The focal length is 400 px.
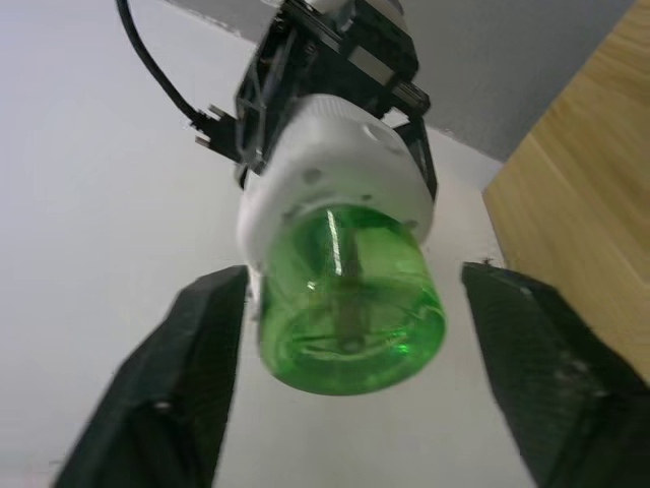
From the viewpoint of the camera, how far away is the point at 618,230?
0.317 meters

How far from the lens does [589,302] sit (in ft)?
1.035

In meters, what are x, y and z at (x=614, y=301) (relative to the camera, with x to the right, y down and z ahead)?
(0.217, 0.045, 0.294)

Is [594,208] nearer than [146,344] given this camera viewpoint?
No

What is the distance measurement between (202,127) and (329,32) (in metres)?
0.075

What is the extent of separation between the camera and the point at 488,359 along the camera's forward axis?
0.292 feet

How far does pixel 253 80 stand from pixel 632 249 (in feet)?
1.019

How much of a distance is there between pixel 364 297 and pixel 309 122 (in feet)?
0.167

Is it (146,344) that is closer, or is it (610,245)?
(146,344)

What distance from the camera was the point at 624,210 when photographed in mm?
320

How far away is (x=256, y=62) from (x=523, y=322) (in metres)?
0.120

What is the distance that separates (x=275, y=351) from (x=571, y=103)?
485 millimetres

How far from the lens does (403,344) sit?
9.1 centimetres

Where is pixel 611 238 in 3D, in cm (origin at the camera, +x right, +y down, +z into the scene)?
(23.3, -0.2, 31.9)

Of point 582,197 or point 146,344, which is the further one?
point 582,197

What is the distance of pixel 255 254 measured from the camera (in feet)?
0.369

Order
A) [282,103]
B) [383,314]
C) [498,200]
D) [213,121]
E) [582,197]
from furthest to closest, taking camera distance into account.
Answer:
[498,200] > [582,197] > [213,121] > [282,103] > [383,314]

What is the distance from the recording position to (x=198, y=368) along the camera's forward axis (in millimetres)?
63

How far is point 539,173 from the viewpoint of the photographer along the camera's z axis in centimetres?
44.4

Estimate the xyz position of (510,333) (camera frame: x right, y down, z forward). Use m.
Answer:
(0.037, 0.018, 0.079)

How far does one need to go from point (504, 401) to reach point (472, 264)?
3.3 centimetres

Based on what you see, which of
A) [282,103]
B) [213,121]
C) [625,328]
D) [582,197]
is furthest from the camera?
[582,197]

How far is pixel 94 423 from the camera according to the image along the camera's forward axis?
5.7 centimetres
